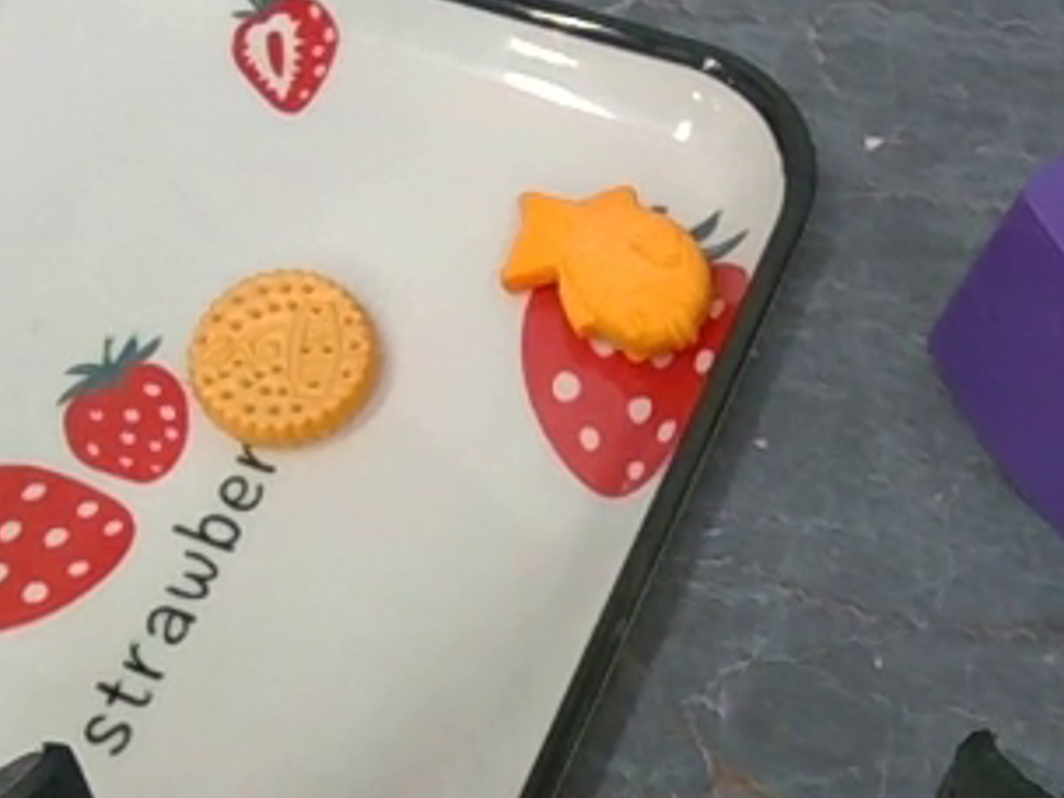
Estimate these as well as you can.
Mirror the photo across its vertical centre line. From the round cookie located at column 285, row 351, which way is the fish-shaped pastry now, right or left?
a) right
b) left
b) left
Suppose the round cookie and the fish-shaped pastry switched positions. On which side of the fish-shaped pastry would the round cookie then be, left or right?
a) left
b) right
b) right
